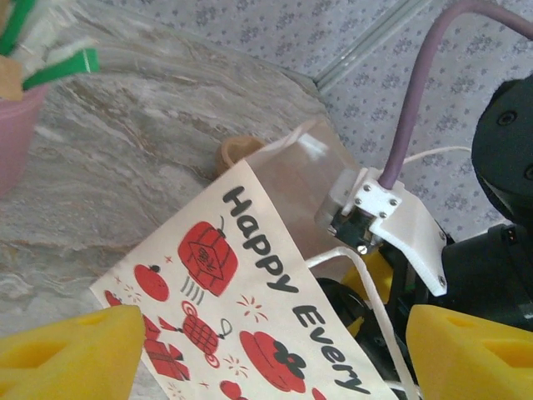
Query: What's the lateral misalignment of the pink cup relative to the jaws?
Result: 18.8 centimetres to the left
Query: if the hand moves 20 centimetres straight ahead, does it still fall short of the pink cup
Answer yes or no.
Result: no
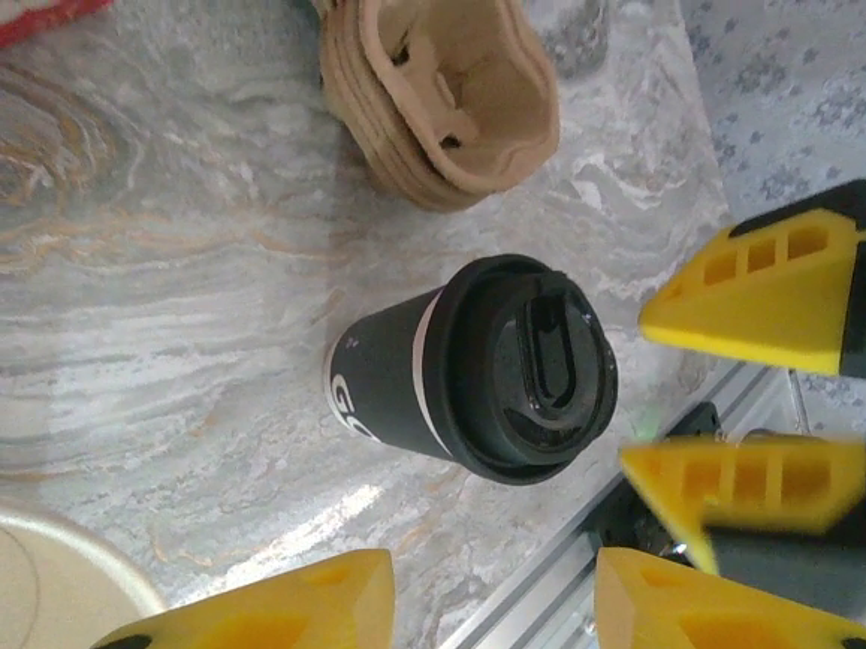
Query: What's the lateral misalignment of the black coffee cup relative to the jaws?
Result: 0.2 centimetres to the left
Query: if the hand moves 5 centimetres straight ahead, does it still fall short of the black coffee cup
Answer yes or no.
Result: yes
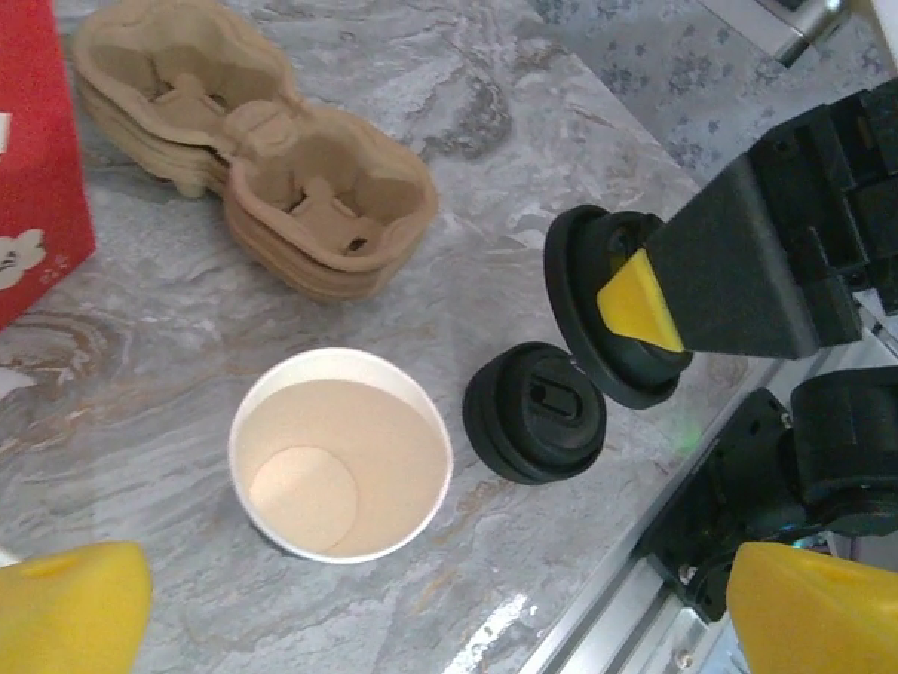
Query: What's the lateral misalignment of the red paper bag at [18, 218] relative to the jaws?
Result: 18.7 centimetres to the left
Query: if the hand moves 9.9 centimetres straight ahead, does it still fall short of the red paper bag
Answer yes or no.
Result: yes
